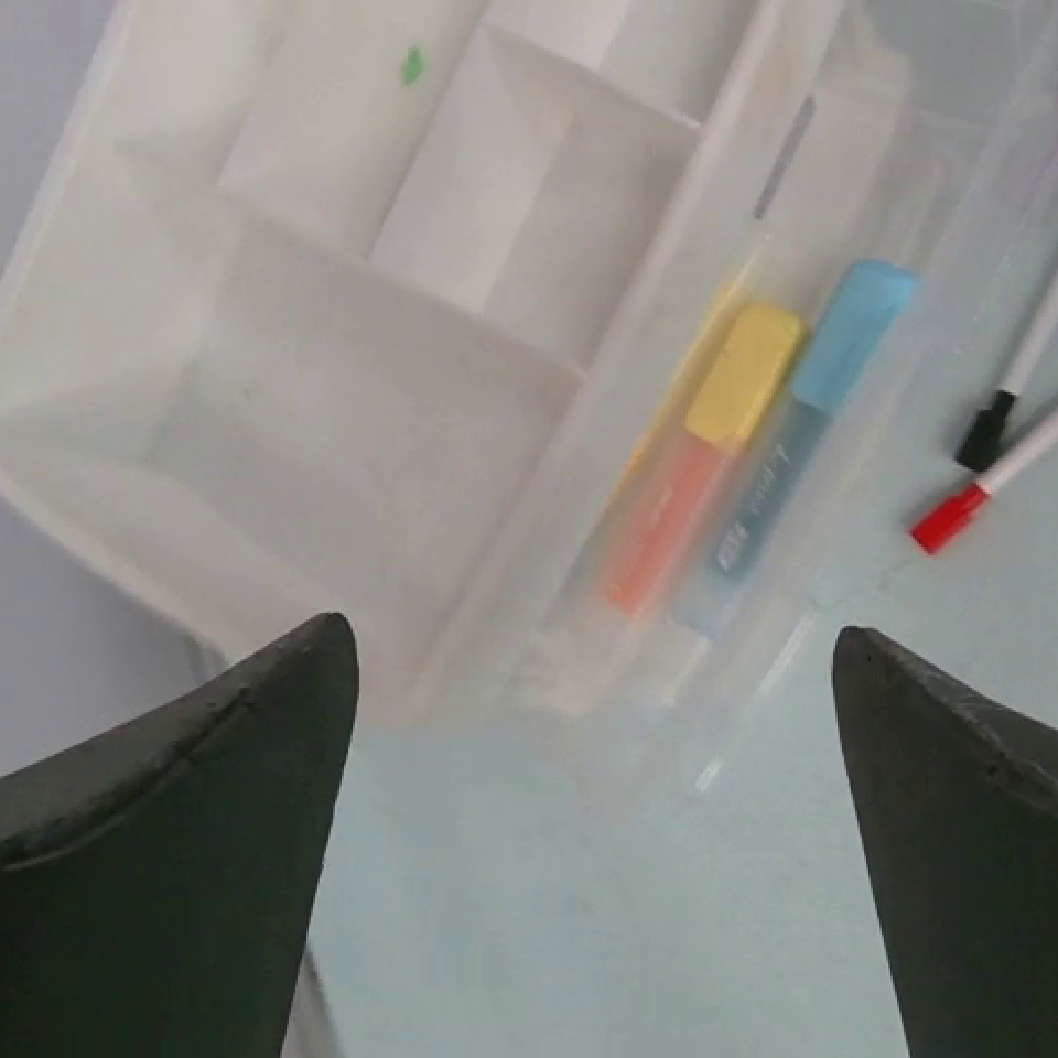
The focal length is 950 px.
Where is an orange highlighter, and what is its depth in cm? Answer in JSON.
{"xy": [662, 527], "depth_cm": 28.9}
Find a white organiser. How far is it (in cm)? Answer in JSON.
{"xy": [391, 232], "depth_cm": 23.1}
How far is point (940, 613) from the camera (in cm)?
39.3
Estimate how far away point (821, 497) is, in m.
0.27
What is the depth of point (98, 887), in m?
0.07
